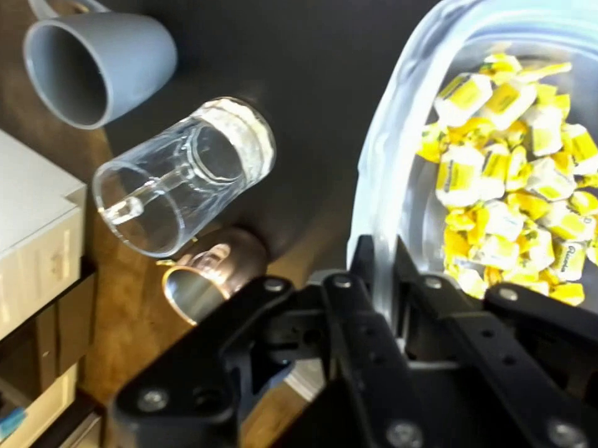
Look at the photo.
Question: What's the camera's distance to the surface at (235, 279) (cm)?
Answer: That's 47.8 cm.

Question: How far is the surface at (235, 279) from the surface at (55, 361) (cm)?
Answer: Just about 210.8 cm.

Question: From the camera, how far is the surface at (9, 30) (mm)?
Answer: The surface at (9, 30) sits about 1610 mm away.

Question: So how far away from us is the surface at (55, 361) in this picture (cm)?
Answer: It's 217.5 cm away.

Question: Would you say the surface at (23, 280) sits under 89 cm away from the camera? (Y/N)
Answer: N

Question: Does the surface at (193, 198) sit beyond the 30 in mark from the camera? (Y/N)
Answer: N

